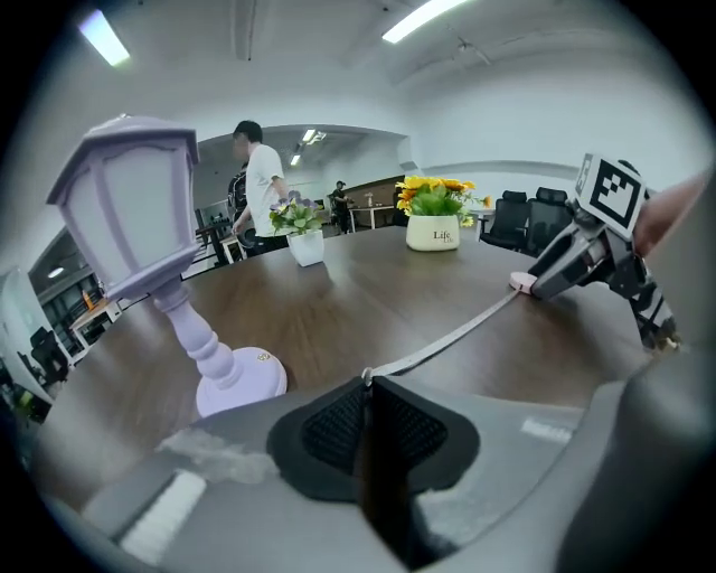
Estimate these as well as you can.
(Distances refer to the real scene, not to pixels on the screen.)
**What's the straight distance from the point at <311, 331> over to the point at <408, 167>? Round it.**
375 cm

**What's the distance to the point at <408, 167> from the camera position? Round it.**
281 cm

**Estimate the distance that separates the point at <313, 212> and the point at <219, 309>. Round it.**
24 cm

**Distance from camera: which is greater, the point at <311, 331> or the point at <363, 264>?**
The point at <363, 264>

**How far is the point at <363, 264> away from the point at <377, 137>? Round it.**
451 cm

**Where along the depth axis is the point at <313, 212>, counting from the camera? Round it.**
30 cm

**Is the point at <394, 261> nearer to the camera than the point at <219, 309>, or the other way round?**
The point at <219, 309>

